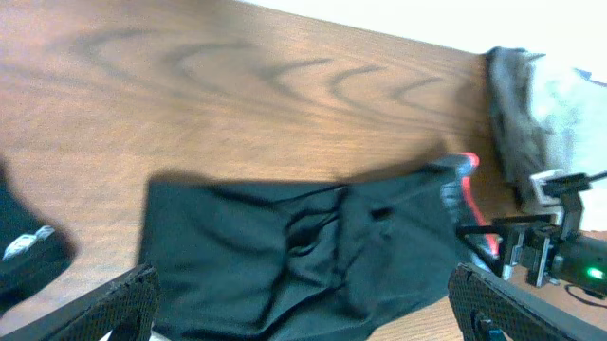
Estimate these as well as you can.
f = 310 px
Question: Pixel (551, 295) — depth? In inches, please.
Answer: 20.9 in

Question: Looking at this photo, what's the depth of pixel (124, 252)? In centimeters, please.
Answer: 30.2 cm

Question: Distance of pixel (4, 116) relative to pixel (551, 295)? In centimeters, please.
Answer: 79.4 cm

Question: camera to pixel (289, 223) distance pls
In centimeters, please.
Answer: 37.0 cm

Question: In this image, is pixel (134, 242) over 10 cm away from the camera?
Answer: yes

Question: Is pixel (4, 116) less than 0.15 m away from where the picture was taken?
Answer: no

